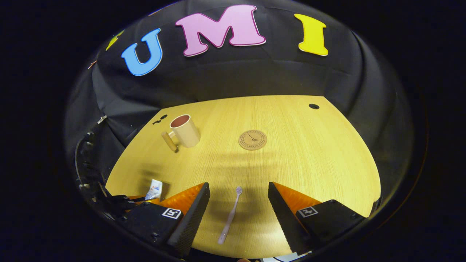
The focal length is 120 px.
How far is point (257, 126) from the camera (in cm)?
42.0
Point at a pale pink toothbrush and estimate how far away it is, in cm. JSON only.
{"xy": [232, 215], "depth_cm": 19.7}
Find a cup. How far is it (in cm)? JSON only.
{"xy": [185, 131], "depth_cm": 35.2}
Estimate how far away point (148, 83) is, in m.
0.518
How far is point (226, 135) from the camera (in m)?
0.411
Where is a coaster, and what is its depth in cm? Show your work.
Pixel: (253, 138)
Opposite edges: (239, 140), (266, 140)
Span in pixels = 266 - 239 = 27 px
True span ≈ 8.9 cm
Depth = focal length * true span / span in pixels = 120 * 8.9 / 27 = 39.6 cm
